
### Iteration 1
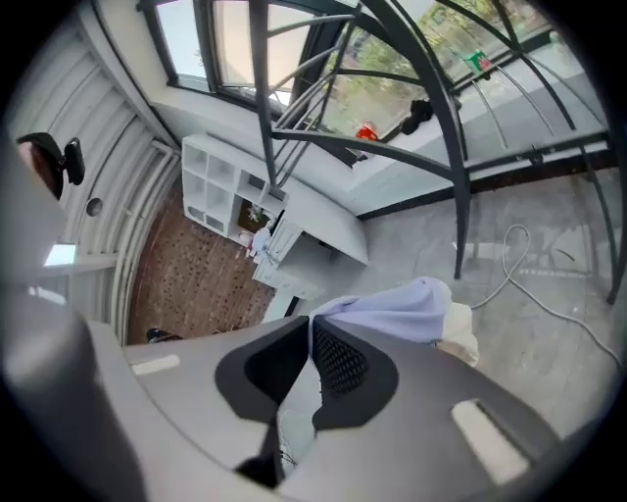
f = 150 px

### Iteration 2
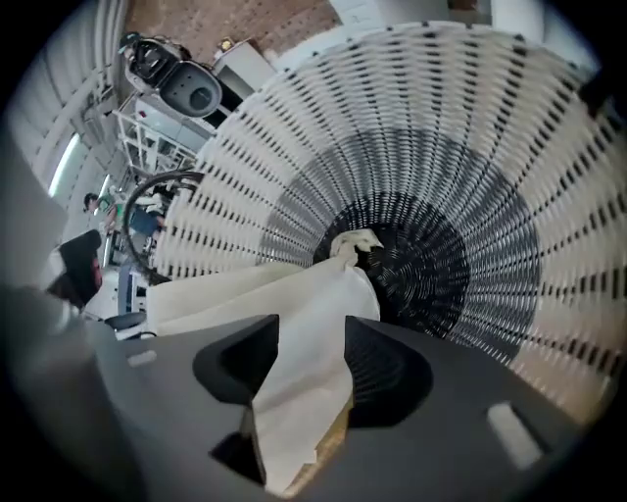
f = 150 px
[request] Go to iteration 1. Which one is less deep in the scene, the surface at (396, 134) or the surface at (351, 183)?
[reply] surface at (396, 134)
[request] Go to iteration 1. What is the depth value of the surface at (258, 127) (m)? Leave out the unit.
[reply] 0.99
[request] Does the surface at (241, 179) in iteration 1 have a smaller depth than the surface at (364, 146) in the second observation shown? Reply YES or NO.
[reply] NO.
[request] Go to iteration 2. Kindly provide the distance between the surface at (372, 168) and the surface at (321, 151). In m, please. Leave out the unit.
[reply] 0.11
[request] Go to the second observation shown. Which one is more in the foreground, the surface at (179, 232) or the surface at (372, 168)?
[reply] surface at (179, 232)
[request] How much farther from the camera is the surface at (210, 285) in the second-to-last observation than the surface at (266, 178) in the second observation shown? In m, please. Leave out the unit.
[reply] 1.62
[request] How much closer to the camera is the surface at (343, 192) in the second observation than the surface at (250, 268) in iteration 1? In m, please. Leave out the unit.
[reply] 1.72
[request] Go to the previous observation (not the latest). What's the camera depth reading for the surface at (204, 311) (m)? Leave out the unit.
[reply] 1.79
